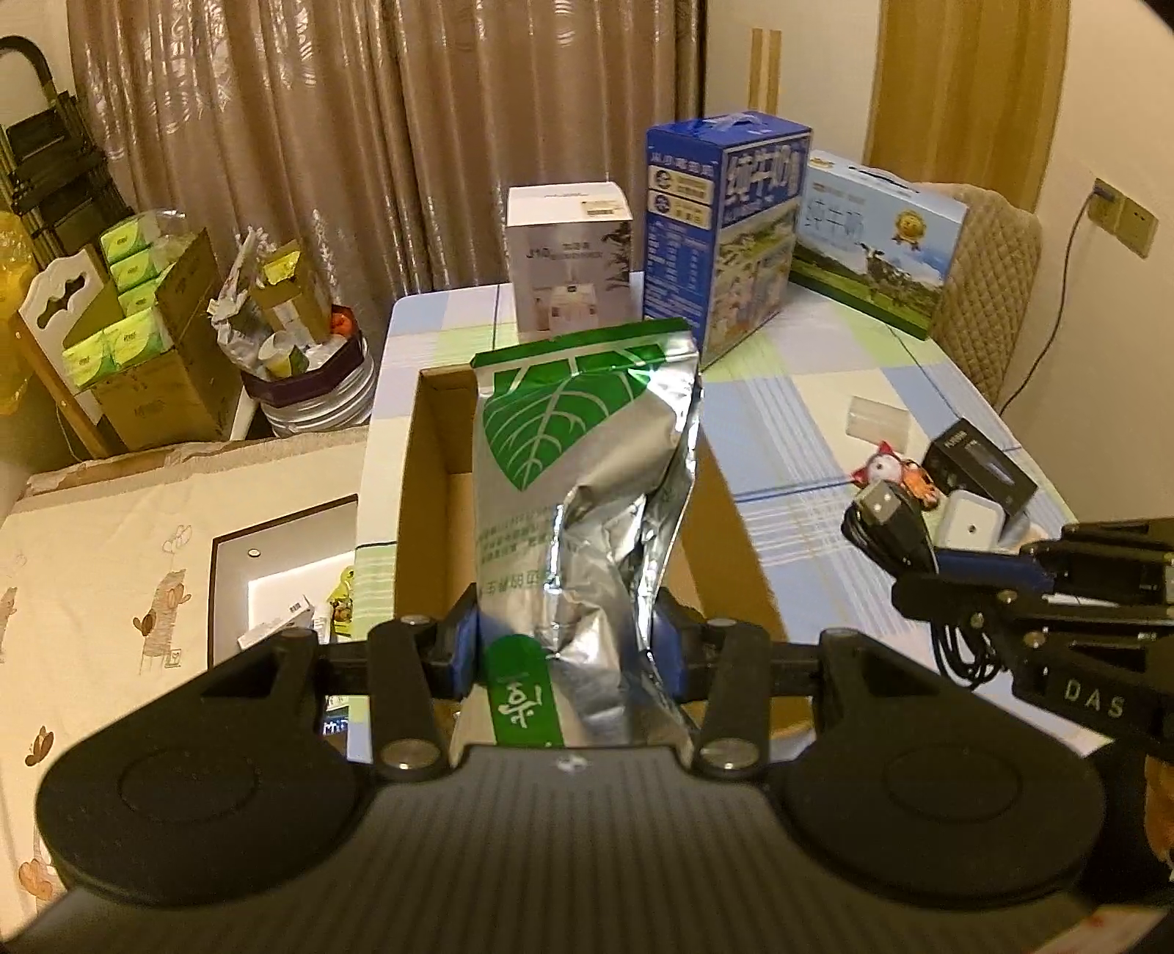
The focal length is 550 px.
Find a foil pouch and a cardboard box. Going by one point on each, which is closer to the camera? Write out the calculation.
Foil pouch: at (585, 432), depth ≈ 14.6 cm
Cardboard box: at (569, 236), depth ≈ 54.7 cm
Comparison: 14.6 < 54.7
Closer: foil pouch
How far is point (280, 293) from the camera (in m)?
0.976
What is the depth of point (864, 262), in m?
0.687
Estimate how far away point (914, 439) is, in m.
0.553
